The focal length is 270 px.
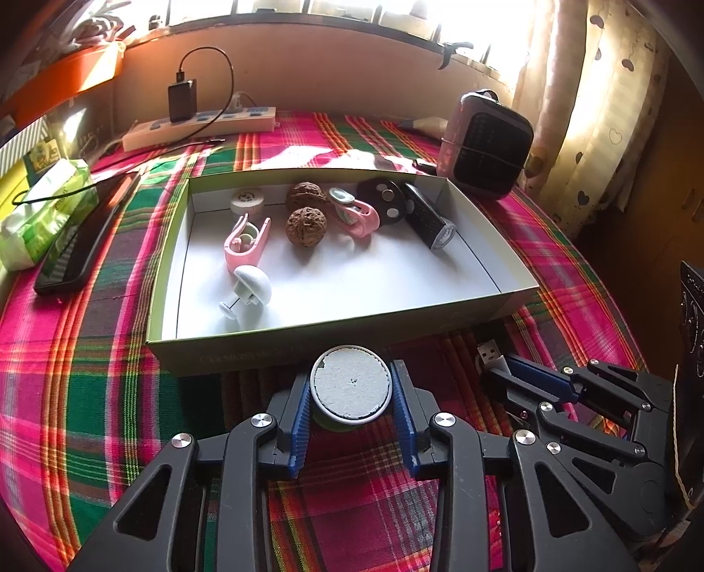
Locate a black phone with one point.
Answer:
(84, 237)

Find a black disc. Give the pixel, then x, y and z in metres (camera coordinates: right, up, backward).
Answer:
[382,202], at (0.026, 0.082, -0.219)

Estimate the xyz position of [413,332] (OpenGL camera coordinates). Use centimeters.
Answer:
(3.4, -1.9, -14.8)

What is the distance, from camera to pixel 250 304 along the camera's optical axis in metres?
0.152

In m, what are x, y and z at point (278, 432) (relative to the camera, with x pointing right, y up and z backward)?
(-0.023, -0.041, -0.074)

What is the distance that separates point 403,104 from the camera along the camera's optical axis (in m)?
0.473

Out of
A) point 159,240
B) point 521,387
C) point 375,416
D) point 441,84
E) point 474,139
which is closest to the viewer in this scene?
point 375,416

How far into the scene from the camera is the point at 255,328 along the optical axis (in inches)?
5.64

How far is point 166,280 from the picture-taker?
121 mm

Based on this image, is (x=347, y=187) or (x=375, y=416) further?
(x=347, y=187)

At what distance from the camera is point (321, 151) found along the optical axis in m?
0.306

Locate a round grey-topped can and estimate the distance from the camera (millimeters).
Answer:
(351, 383), 104 millimeters

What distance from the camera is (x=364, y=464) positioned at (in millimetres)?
113

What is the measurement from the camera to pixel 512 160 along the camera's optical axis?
265mm

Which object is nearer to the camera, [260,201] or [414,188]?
[260,201]

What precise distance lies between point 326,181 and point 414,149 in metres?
0.268

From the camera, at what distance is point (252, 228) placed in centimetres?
17.4

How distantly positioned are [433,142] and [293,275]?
1.461ft

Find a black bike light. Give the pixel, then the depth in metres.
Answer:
[429, 220], 0.210 metres

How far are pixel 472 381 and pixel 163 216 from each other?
0.269 m

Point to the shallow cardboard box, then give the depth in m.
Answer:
[309, 347], 0.121 m

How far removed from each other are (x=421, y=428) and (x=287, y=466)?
0.134ft

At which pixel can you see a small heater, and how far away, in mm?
(486, 149), 260 mm
